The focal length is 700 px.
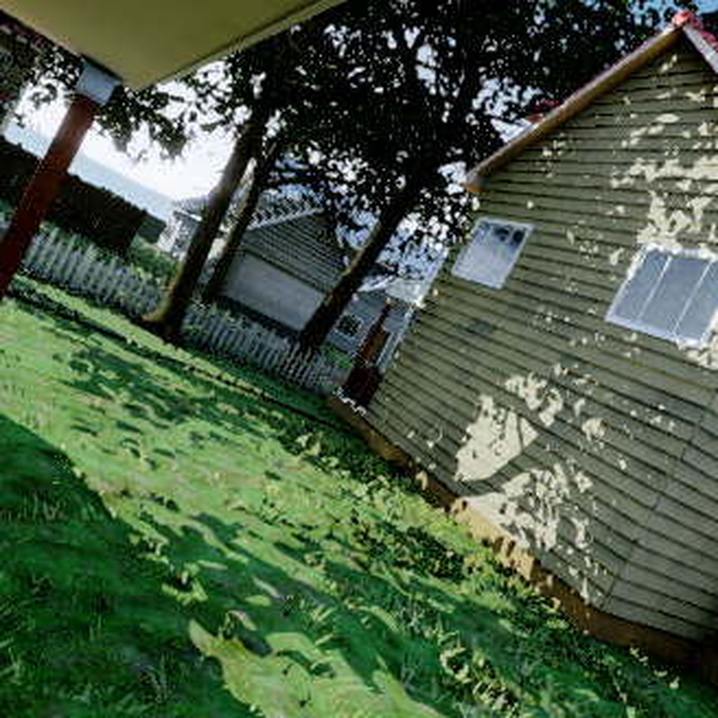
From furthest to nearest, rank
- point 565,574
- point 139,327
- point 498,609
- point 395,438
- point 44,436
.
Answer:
point 139,327 > point 395,438 > point 565,574 > point 498,609 > point 44,436

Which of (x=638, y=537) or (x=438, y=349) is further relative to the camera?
(x=438, y=349)

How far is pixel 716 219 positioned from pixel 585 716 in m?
7.13

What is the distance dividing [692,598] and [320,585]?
6.18 m

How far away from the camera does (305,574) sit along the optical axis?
647 cm

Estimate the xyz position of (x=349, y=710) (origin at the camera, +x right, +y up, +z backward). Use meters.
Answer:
(-0.04, -2.31, -4.55)

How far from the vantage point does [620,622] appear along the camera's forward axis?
897cm

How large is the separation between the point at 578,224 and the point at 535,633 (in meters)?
7.41

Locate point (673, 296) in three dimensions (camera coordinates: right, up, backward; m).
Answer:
(4.67, 0.91, -9.86)

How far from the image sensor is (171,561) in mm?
5532

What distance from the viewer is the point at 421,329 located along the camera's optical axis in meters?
15.3

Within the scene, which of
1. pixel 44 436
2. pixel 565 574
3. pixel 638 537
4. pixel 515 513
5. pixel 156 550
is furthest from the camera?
pixel 515 513

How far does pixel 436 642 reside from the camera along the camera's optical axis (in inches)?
248

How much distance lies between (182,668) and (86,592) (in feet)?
2.96

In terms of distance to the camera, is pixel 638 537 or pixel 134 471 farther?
pixel 638 537

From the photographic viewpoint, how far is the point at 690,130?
35.6 feet

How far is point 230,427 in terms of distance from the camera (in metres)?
10.7

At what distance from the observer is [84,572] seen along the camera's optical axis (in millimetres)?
4816

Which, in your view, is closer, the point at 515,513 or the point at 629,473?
the point at 629,473

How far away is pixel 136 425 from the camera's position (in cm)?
856

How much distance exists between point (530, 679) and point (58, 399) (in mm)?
5775

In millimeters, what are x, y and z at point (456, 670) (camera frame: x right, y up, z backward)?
(862, -2704, -5886)

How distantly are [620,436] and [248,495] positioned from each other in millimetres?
5333
